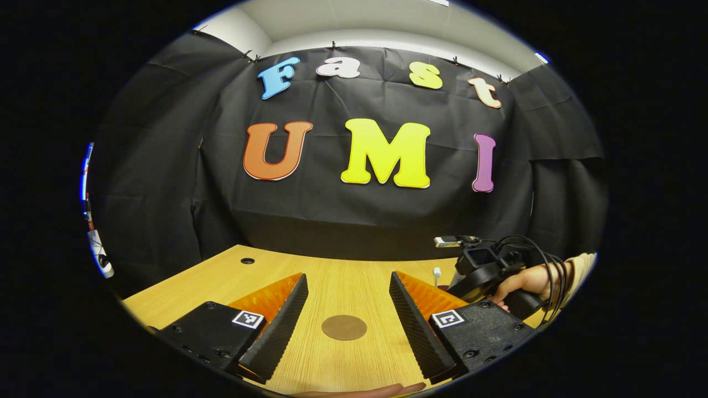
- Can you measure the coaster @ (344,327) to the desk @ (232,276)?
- Approximately 344 mm.
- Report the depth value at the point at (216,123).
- That's 489 mm.
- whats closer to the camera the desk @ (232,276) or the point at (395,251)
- The desk @ (232,276) is closer.
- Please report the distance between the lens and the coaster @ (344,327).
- Somewhere near 279 mm.
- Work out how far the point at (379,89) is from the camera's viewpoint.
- 643 mm.
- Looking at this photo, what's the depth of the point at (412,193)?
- That's 654 mm.
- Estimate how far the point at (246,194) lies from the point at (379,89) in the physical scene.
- 765 mm
